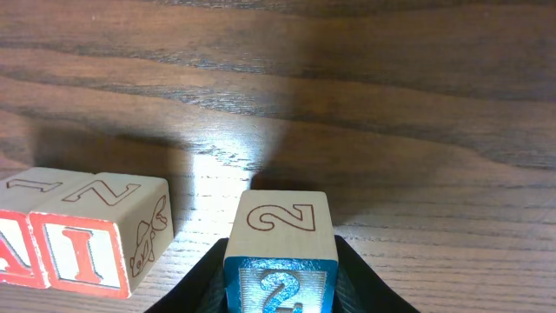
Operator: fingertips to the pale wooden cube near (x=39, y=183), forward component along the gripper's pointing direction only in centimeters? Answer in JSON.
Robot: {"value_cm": 1.6}
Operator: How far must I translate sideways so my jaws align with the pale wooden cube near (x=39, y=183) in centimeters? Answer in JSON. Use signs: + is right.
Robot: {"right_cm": -8.6}
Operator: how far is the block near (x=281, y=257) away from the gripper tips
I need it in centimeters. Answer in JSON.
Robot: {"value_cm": 2.4}
